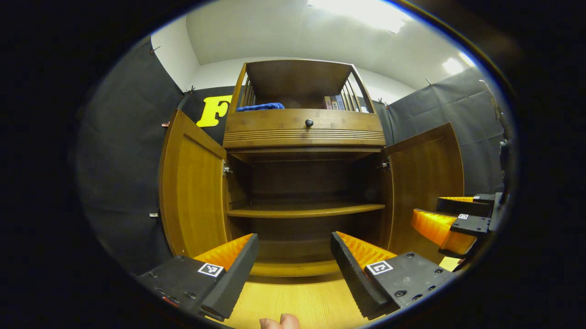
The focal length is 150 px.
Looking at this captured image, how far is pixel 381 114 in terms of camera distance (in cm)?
113.8

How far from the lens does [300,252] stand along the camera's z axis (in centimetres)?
62.9

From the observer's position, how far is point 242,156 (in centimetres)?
53.5

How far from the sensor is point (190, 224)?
0.214 metres

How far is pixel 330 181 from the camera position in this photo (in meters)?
0.828

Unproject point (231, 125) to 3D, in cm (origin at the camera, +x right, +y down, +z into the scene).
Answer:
(-21.9, -16.6, 47.5)

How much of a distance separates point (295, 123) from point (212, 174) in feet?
1.059

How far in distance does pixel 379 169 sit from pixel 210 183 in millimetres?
569

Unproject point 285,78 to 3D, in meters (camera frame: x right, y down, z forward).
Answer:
(-0.042, -0.610, 0.739)

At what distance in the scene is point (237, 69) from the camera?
3.695 ft

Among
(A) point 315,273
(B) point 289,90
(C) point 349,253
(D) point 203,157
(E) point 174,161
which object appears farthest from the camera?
(B) point 289,90

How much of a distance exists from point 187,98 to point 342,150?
1.344 m

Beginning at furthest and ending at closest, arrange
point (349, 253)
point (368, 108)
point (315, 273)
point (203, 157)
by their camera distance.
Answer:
point (368, 108) → point (315, 273) → point (203, 157) → point (349, 253)

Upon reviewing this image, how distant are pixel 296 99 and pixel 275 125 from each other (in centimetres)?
60.2

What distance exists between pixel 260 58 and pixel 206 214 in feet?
6.129

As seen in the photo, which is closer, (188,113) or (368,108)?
(368,108)

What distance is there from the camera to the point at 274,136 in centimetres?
46.7

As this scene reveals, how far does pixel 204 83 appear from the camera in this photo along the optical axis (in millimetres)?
1013

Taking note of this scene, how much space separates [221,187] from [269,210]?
0.186 metres

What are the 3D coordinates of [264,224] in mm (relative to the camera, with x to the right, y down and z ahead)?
(-161, 375, 770)

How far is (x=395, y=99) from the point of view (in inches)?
49.77

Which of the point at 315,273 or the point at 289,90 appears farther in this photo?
the point at 289,90
